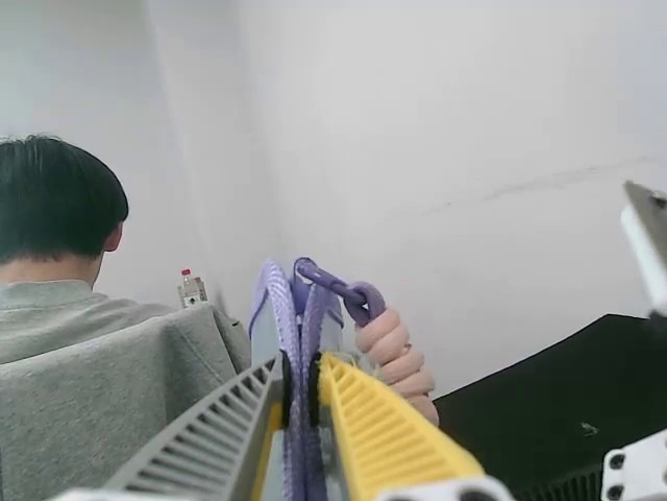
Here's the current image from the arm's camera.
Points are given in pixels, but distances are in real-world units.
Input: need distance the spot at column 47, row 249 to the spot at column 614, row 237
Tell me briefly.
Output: ~31.3 inches
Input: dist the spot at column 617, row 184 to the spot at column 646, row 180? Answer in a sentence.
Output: They're about 1.5 inches apart.
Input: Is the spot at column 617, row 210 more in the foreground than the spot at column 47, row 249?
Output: no
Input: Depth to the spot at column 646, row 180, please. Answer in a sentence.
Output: I'd estimate 26.0 inches.
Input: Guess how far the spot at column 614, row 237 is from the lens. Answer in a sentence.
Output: It's roughly 28.4 inches from the lens.
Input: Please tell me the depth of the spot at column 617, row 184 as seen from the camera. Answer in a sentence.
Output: It's roughly 27.3 inches from the lens.
